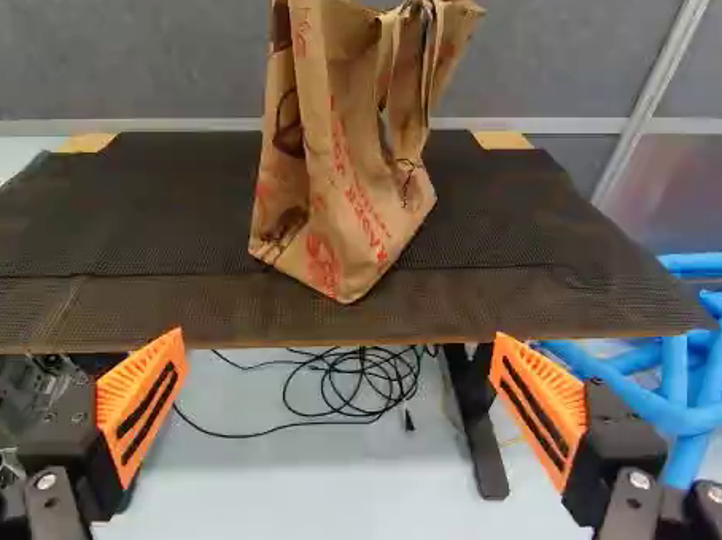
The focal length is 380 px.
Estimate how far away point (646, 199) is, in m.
1.19
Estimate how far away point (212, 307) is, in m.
0.49
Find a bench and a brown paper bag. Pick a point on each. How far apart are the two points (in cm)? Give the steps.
Bench: at (88, 248), depth ~ 58.0 cm
Brown paper bag: at (334, 185), depth ~ 40.4 cm
Offset in the image plane ~ 38.5 cm
Depth offset = 58.0 - 40.4 = 17.6 cm
Straight-line distance = sqrt(offset in the image plane**2 + depth offset**2) = sqrt(38.5**2 + 17.6**2) = 42.3 cm
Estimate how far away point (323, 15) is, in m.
0.31
